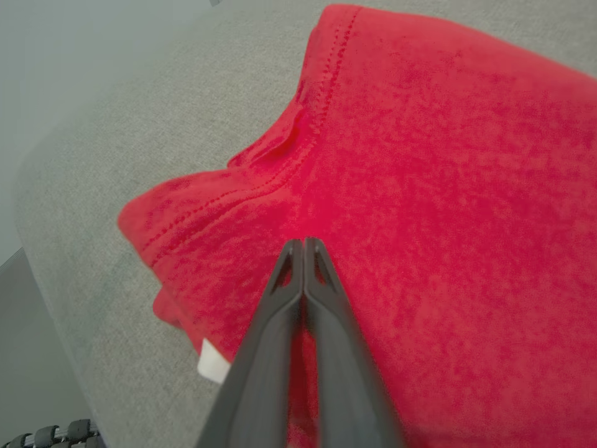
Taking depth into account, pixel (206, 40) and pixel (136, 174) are 21.9 centimeters apart.
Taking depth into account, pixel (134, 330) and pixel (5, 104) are 67.2 centimeters apart.
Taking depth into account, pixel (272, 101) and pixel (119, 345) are 17.9 centimeters apart.
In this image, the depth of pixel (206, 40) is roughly 35.3 centimeters.
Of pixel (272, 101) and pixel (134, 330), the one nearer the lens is pixel (134, 330).
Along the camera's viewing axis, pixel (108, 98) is 34.5 centimeters out.
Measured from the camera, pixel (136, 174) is 22.8 centimeters away.
